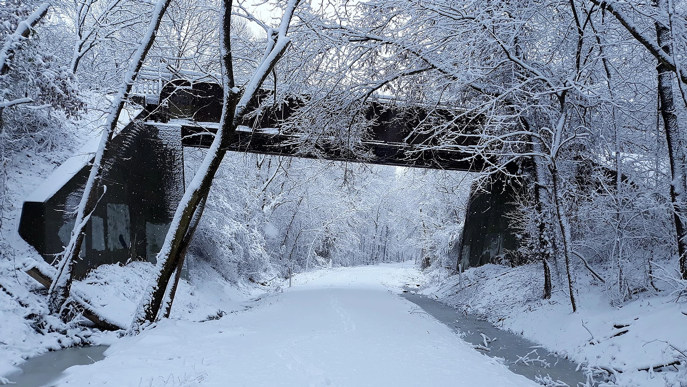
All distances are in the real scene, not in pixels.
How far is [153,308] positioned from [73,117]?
8854 mm

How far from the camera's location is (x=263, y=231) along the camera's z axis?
77.9 ft

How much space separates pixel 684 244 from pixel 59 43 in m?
15.4

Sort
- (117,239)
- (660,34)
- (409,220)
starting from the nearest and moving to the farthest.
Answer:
(660,34), (117,239), (409,220)

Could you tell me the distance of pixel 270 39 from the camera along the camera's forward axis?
23.2 feet

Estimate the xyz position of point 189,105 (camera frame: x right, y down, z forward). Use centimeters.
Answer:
(-496, -284, 1354)

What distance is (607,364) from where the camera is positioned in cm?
684

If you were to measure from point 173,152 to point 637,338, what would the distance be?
13140mm

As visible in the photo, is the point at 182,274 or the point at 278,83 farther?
the point at 182,274

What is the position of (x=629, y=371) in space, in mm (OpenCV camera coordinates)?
(4321, 2686, 6336)

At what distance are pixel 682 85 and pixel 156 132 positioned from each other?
1332cm

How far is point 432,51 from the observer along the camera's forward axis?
8.07 m

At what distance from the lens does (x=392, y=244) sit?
2329 inches

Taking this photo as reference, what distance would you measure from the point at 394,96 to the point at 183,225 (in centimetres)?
557

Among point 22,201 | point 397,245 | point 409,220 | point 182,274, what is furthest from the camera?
point 397,245

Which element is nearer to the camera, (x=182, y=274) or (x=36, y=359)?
(x=36, y=359)

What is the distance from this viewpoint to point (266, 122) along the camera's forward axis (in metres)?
13.1

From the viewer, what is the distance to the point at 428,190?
27.5 meters

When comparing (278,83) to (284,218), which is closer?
(278,83)

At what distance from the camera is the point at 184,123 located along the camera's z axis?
13.3m

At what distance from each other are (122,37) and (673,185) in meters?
14.2

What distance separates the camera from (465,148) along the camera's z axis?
7.94 meters

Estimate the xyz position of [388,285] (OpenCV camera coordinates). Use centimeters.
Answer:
(251, 513, 2347)
